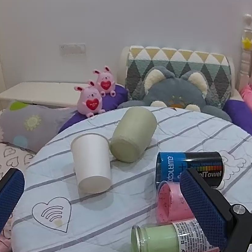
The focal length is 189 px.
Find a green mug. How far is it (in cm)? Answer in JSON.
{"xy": [132, 139], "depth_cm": 33.5}
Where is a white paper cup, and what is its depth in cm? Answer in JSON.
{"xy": [90, 163], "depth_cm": 28.7}
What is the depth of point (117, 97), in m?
1.025
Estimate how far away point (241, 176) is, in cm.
27.3
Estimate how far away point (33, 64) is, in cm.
166.5
